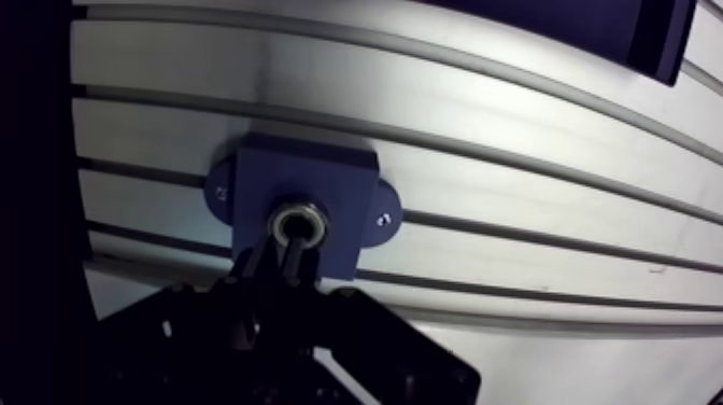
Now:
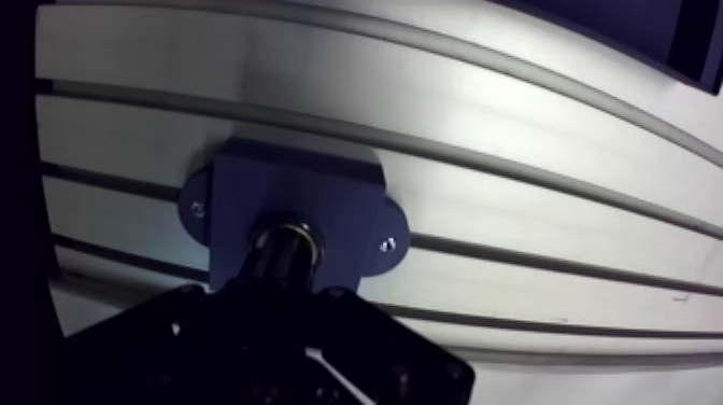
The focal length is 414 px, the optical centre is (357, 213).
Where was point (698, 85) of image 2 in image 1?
[656, 78]
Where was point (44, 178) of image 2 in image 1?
[80, 171]
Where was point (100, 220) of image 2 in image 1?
[132, 206]
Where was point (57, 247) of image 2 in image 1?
[91, 232]
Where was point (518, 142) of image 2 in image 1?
[493, 131]
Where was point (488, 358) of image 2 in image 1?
[477, 322]
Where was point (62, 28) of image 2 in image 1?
[95, 40]
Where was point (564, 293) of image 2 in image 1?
[543, 263]
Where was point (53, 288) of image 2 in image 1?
[87, 268]
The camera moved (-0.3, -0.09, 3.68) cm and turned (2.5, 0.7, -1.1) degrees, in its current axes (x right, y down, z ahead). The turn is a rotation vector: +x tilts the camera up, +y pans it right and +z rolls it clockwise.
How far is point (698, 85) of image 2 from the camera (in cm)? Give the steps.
In image 1: (656, 78)
Lens distortion: too large to triangulate
Estimated depth ≈ 14.5 cm
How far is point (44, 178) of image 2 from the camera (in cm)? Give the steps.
In image 1: (80, 171)
Lens distortion: too large to triangulate
Estimated depth ≈ 19.4 cm
